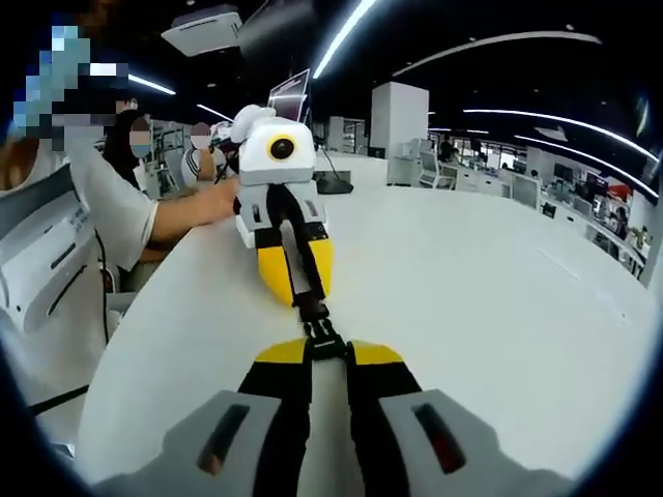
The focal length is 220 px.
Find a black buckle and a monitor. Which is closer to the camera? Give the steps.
Black buckle: pixel (327, 344), depth ≈ 12.6 cm
Monitor: pixel (288, 97), depth ≈ 72.5 cm
Compare the depths: 12.6 < 72.5
Answer: black buckle
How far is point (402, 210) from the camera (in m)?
0.414
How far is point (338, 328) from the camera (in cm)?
14.7
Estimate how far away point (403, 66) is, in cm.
306.9
